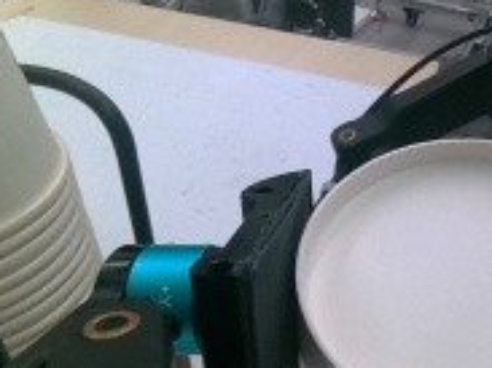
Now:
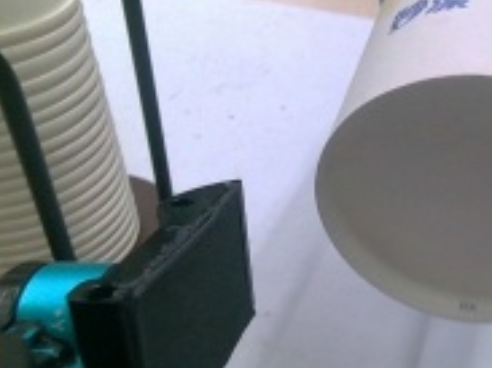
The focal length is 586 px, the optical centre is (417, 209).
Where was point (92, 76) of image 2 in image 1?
[81, 247]
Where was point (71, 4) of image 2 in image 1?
[56, 186]
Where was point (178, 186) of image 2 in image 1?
hidden
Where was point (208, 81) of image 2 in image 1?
[222, 172]
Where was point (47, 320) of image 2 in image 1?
on the gripper
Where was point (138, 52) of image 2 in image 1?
[134, 210]
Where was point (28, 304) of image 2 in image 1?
on the gripper
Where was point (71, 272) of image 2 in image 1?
on the gripper
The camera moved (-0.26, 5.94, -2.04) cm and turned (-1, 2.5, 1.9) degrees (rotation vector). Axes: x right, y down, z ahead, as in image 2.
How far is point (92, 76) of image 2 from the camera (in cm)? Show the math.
Same point in image 1: (81, 247)
Lens distortion: small
With the camera's turn undone = (81, 247) rotated by (1, -2.5, -1.9) degrees = (48, 249)
Shift in y = 249 - 76 = 173 px
Pixels from centre = 249 - 209 = 40 px
Depth = (focal length * move down - pixels from centre * move ahead) / shift = (586 * 5.94 - 40 * (-2.04)) / 173 = (3480.84 - (-81.6)) / 173 = 3562.44 / 173 = 20.6 cm
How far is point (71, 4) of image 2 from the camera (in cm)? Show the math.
Same point in image 1: (56, 186)
Lens distortion: small
With the camera's turn undone = (56, 186) rotated by (1, -2.5, -1.9) degrees = (19, 188)
Shift in y = 188 - 4 = 184 px
Pixels from centre = 188 - 209 = -21 px
Depth = (focal length * move down - pixels from centre * move ahead) / shift = (586 * 5.94 - (-21) * (-2.04)) / 184 = (3480.84 - 42.84) / 184 = 3438 / 184 = 18.7 cm
